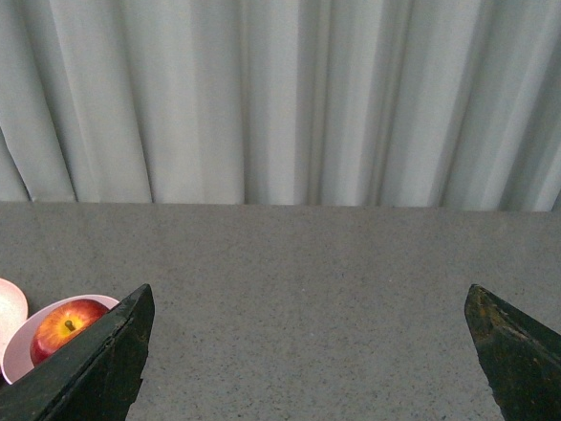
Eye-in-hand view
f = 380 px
Q: Could you tell me how far apart the spot at pixel 232,371 and the spot at pixel 431,291 really are in centimetres? Round it. Return JSON.
A: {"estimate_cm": 29}
Q: From where this photo was taken, how far away is the spot at pixel 297,246 in centimetres? Round it. Return JSON.
A: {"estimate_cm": 61}
Q: Compute the norm of the vector from the spot at pixel 297,246 to the spot at pixel 59,296. (Unit: centimetres) Round it. Return JSON.
A: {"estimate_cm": 35}
Q: Assess if the spot at pixel 59,296 is at a larger distance from the camera than the spot at pixel 232,371. Return JSON.
A: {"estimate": true}
Q: Is the spot at pixel 431,291 at less than 100 cm from the camera? Return JSON.
A: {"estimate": true}
Q: What's the range from the camera to the spot at pixel 223,19 in centimetres? Round it. Return JSON.
A: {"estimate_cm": 56}
